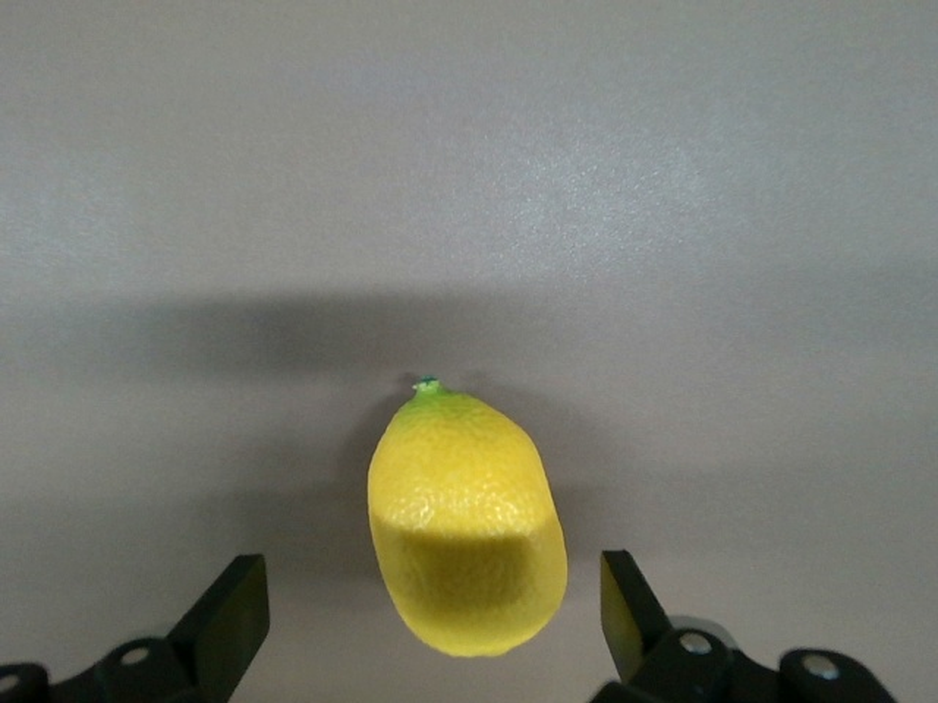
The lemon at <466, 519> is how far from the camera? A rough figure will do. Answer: ~16 centimeters
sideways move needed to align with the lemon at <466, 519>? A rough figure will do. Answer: 1 centimeter to the right
